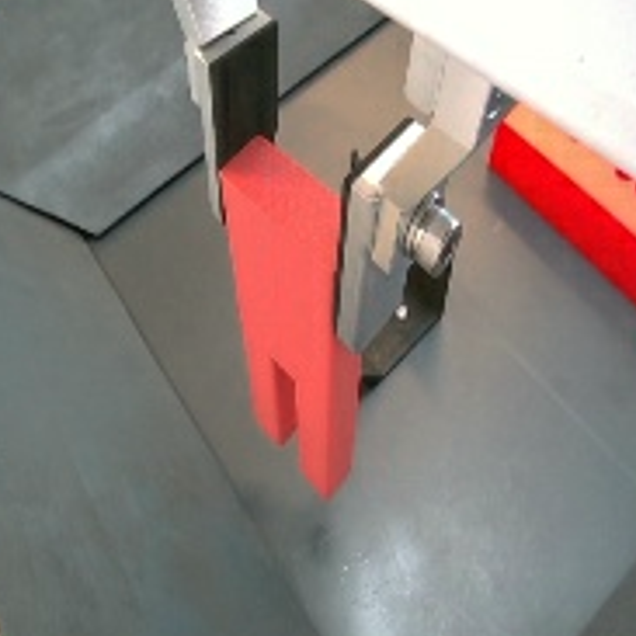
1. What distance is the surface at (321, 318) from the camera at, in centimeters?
13.8 centimeters
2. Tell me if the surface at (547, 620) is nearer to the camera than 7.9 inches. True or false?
false
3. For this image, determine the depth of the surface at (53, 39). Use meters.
0.549 meters
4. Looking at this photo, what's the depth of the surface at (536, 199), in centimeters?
55.0 centimeters
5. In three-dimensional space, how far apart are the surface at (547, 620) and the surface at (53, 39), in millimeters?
600 millimeters
